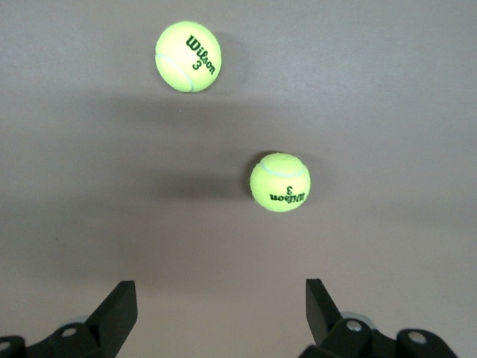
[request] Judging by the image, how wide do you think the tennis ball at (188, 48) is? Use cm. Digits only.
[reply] 6.4
